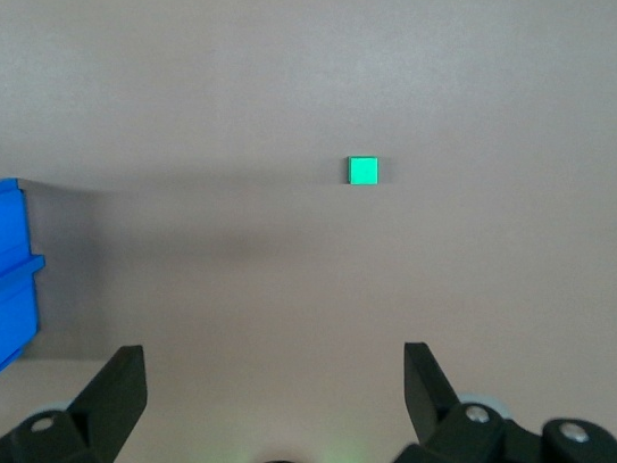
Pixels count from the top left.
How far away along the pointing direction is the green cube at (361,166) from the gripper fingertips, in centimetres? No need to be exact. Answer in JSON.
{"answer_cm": 42}

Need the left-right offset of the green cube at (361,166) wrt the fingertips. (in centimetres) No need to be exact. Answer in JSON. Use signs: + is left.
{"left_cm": -9}

